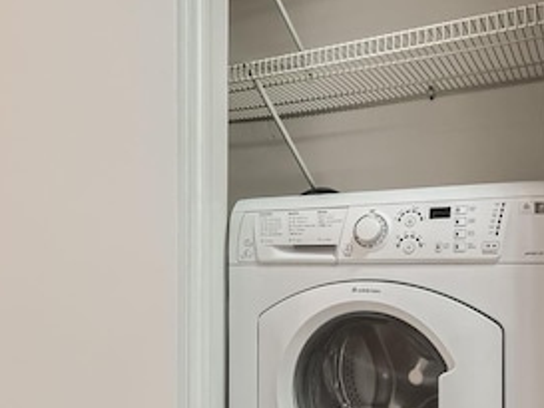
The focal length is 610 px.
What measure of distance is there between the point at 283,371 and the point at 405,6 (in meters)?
1.10

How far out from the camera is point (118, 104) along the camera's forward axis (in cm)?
97

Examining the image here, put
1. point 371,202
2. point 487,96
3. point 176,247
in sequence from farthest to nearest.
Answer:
point 487,96, point 371,202, point 176,247

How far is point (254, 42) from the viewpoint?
197 centimetres

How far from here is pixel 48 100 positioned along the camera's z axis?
1.02 meters

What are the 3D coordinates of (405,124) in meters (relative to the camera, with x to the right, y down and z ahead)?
(0.36, -0.21, 1.71)

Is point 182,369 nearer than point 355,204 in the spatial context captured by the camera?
Yes

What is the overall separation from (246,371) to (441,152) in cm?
85

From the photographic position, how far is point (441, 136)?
1661 millimetres

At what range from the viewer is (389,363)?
112 cm

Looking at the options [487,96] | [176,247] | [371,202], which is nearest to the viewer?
[176,247]

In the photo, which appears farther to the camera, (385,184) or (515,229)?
(385,184)

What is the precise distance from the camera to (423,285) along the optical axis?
3.33ft

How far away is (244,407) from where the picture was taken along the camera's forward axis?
1.13m

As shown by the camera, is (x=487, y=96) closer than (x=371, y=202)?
No

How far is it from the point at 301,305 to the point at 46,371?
45cm

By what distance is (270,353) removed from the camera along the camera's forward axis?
44.0 inches

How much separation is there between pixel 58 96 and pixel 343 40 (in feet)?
3.32

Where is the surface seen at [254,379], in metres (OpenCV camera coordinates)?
(-0.03, 0.33, 1.13)

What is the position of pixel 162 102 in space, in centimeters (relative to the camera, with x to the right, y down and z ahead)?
(-17, -15, 94)

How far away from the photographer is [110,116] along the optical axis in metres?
0.97

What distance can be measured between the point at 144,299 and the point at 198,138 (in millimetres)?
271

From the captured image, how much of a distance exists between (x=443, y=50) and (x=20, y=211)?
98 cm
